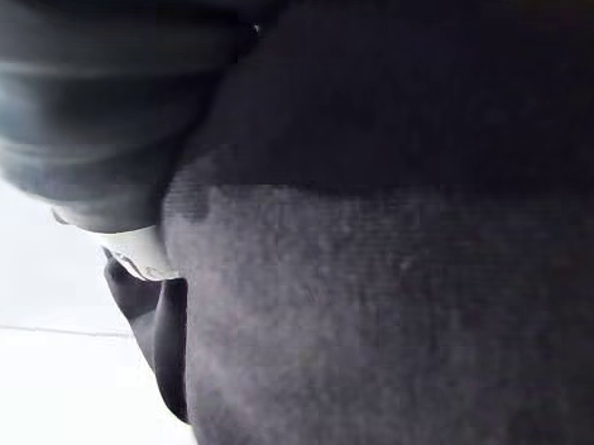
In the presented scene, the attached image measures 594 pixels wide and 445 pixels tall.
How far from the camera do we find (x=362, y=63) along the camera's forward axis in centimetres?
4.9

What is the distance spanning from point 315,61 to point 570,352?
0.046 meters

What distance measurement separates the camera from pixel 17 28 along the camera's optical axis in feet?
0.136

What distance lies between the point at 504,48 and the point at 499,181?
0.62 inches

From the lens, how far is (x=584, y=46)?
0.042 m

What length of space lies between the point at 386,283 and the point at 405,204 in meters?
0.011

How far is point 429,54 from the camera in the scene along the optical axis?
46 millimetres

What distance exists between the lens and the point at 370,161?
5.1 centimetres

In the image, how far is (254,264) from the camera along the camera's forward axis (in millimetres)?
58

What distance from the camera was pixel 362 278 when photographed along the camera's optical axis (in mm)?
47

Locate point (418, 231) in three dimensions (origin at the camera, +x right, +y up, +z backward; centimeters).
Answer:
(1.5, -0.1, -4.7)

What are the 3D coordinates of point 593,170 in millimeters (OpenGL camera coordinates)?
(32, 6, -40)

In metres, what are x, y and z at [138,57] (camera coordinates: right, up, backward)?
(-0.019, 0.020, -0.047)

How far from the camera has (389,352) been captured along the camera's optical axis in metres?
0.046

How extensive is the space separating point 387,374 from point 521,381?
1.5cm

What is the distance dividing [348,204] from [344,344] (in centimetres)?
1.8

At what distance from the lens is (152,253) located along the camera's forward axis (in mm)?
82

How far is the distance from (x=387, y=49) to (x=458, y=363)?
0.127ft
